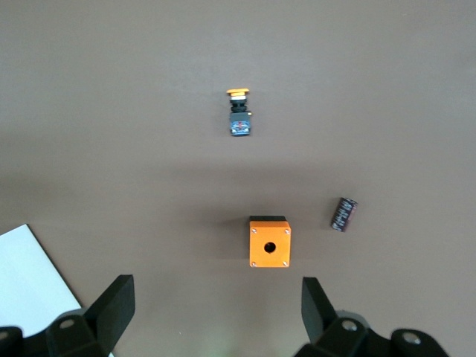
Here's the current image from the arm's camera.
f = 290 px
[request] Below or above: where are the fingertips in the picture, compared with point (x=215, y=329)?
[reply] above
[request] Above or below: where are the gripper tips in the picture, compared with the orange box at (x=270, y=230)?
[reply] below
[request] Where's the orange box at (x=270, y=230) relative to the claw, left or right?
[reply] right
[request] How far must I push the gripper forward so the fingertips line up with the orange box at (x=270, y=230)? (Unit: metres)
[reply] 0.34
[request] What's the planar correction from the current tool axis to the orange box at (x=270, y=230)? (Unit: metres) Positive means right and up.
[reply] [0.07, -0.07]
